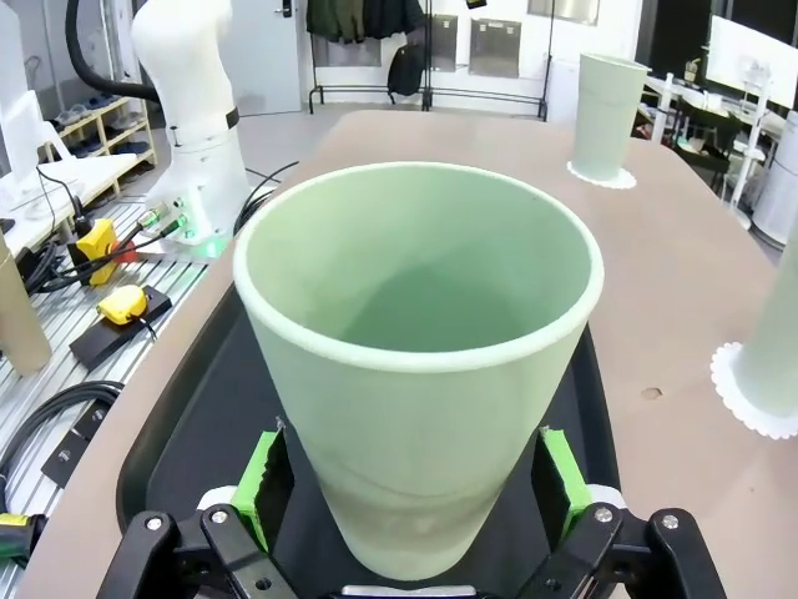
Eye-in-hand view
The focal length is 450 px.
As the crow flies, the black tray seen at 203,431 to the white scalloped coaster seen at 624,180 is 56.2 centimeters.
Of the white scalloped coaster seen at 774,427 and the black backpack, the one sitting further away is the black backpack.
